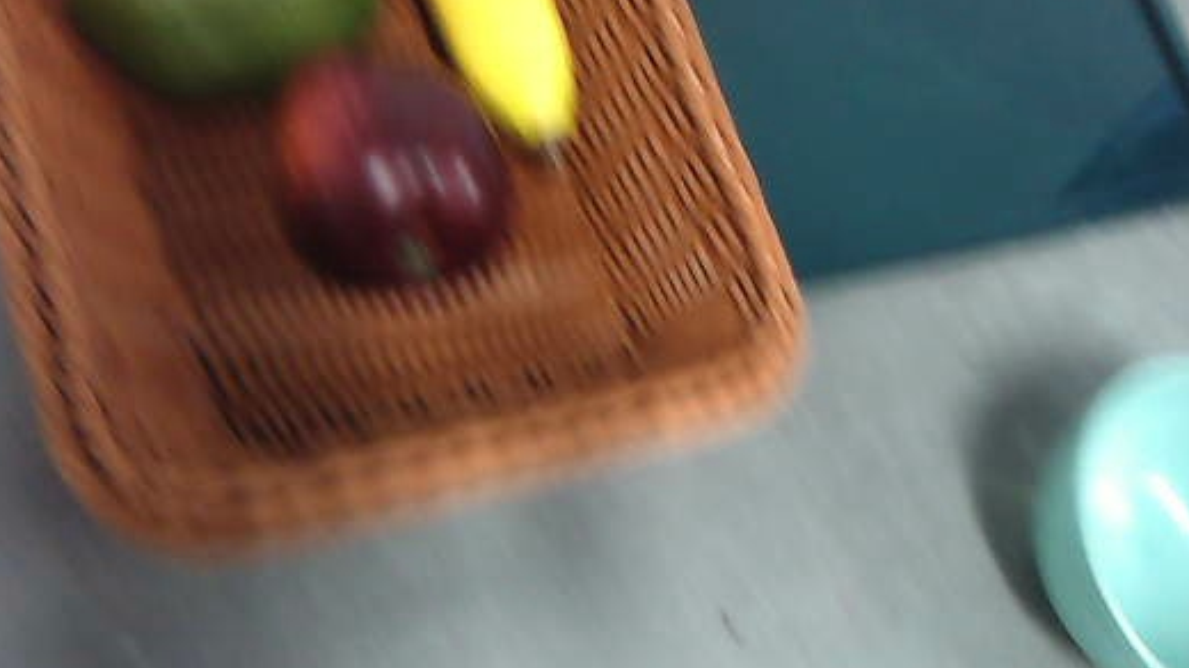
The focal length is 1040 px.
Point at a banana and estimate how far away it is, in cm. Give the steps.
Pixel: (490, 21)
Endpoints: (447, 45), (556, 2)
Size in pixels = sqrt((556 - 447)**2 + (45 - 2)**2) = 117 px
Actual size ~ 3.6 cm
Depth = focal length * actual size / size in pixels = 1040 * 3.6 / 117 = 32.0 cm
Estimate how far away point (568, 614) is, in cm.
32.2
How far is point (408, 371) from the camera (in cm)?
31.8
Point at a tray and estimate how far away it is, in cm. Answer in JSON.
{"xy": [936, 78], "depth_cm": 43.0}
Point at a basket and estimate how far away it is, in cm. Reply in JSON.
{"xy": [412, 470], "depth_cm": 25.8}
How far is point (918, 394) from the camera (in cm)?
38.8
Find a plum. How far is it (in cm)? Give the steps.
Pixel: (392, 175)
Endpoints: (280, 173), (508, 173)
Size in pixels = 508 - 280 = 228 px
Actual size ~ 6.0 cm
Depth = focal length * actual size / size in pixels = 1040 * 6.0 / 228 = 27.4 cm
